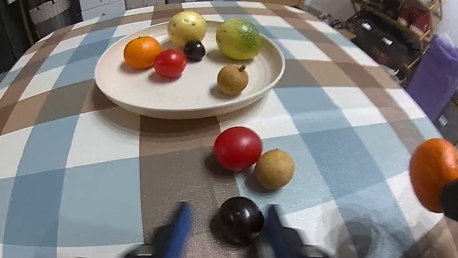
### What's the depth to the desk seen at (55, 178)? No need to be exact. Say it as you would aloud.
Thirteen centimetres.

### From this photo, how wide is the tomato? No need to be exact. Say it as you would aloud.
Three centimetres.

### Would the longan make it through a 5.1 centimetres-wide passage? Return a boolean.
True

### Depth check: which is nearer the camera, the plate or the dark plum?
The dark plum.

